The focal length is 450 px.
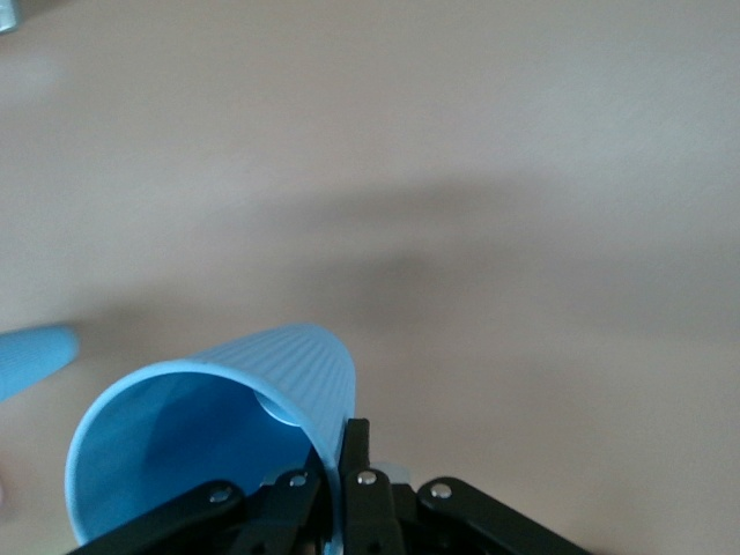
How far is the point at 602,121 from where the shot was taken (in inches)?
13.48

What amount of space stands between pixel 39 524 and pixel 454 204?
30.94 inches

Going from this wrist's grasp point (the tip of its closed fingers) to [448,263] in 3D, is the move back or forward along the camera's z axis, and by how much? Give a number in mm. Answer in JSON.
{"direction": "forward", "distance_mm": 239}

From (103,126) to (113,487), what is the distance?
1.533 feet

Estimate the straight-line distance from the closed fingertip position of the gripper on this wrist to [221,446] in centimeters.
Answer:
5.6

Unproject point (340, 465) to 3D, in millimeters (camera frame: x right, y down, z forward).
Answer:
(-9, 53, 127)

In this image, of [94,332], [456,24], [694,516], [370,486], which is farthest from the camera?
[94,332]

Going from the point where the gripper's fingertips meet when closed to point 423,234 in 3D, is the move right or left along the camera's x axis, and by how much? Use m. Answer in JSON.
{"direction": "right", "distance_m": 0.057}

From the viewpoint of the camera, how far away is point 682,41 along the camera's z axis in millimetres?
317

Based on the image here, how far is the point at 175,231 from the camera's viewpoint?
0.486 meters

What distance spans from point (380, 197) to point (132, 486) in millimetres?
312

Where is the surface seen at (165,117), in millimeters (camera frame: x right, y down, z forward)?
(-213, -167, 458)

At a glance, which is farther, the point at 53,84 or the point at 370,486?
the point at 53,84

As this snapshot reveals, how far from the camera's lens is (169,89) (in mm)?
449

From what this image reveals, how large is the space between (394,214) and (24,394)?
593mm

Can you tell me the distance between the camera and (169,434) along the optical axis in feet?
0.529

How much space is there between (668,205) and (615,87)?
99mm

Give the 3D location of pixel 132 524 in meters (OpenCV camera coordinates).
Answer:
(-0.054, 0.055, 0.099)

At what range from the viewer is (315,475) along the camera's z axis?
0.120 metres

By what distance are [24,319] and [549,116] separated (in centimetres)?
67.1

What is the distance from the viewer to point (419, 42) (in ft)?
1.213

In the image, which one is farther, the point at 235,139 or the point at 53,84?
the point at 53,84

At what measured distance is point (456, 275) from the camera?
40.4 centimetres

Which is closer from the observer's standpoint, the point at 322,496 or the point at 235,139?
the point at 322,496

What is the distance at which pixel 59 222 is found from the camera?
53.1 centimetres

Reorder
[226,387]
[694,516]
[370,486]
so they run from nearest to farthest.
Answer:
[370,486], [226,387], [694,516]

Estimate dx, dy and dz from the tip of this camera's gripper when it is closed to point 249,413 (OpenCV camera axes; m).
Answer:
(-0.047, 0.003, 0.046)
